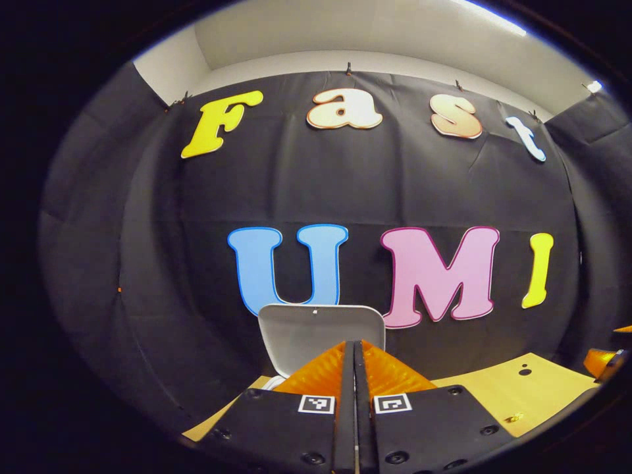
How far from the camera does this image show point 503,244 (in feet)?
1.394

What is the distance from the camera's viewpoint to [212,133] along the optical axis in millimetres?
590

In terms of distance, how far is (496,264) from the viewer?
0.430m

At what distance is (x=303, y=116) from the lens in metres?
0.572

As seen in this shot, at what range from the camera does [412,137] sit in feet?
1.661

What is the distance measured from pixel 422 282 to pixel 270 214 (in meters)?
0.449

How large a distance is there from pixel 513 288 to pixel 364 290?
476 millimetres

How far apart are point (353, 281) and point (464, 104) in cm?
82.0

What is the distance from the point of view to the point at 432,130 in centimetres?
49.7

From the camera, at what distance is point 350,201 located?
1.740 ft

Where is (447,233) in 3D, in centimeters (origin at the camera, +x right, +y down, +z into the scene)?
(34.1, -1.3, 47.1)

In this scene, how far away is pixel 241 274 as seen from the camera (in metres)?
0.547

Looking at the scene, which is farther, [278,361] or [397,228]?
[397,228]

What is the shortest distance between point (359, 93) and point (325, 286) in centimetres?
70.4

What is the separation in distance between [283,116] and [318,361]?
71.3cm

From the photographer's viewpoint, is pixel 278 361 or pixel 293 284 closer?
pixel 278 361

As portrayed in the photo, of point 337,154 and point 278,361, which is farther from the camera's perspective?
point 337,154

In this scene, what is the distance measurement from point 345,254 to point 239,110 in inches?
26.70

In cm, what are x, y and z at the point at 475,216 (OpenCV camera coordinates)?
(43.3, -6.7, 45.4)

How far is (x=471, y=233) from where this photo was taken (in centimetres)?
45.0

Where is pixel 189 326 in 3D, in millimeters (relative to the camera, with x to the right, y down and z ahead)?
(-469, 347, 593)
